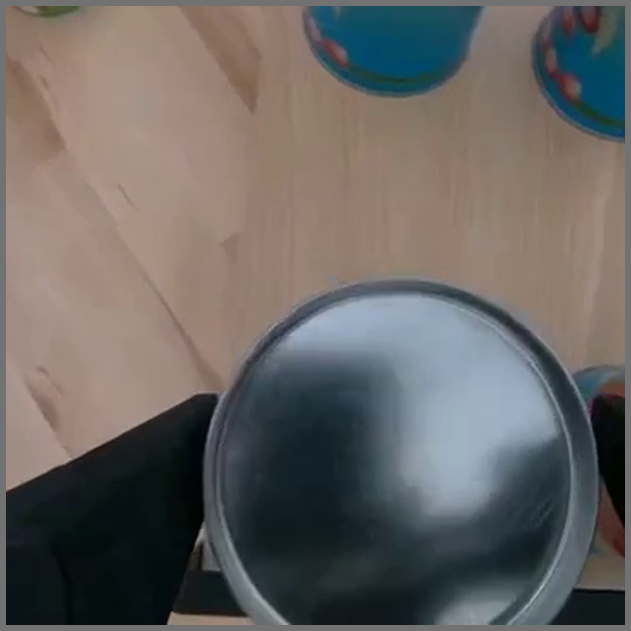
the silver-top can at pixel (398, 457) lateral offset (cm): left by 0.5
